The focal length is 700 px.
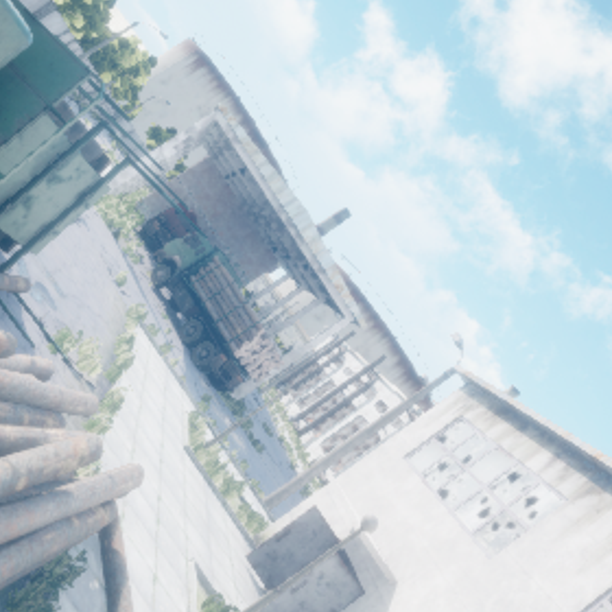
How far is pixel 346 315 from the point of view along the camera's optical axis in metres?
38.7

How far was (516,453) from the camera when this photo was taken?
18.3 metres

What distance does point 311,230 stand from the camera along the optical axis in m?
37.1

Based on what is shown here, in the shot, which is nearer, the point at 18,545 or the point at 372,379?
the point at 18,545

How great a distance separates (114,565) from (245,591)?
8.07 meters

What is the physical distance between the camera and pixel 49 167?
477 inches

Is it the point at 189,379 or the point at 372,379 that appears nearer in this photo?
the point at 189,379

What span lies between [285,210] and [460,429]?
17.8 m

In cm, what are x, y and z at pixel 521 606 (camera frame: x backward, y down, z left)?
(-1436, 529, -387)

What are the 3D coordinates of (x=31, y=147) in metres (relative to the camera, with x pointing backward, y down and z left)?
(-11.48, -2.78, 4.76)

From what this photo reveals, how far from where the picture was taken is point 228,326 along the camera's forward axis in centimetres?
3372

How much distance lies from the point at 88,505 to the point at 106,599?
1.94 metres

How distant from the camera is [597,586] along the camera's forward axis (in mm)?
13744

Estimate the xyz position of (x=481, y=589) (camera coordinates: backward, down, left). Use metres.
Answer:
(-15.29, 5.34, -3.38)

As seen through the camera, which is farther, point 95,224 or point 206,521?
point 95,224

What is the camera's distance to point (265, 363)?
113 ft

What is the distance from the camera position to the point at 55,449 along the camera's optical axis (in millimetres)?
7362

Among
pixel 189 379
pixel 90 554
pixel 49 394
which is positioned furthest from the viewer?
pixel 189 379

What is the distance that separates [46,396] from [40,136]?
4764mm

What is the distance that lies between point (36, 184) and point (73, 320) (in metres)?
5.24

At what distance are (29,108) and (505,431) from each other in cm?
1516

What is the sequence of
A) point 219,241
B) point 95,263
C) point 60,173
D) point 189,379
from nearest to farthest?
point 60,173 < point 95,263 < point 189,379 < point 219,241

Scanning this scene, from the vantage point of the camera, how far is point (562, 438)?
56.4ft
